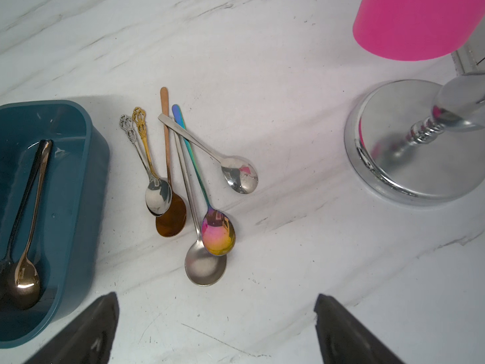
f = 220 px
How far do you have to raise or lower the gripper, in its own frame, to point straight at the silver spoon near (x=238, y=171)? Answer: 30 millimetres down
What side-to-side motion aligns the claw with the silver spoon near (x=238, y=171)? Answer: 27 millimetres to the right
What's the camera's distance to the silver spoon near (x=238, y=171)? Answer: approximately 287 millimetres
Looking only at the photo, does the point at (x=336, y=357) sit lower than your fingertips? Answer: yes
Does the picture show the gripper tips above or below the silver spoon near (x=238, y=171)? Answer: below
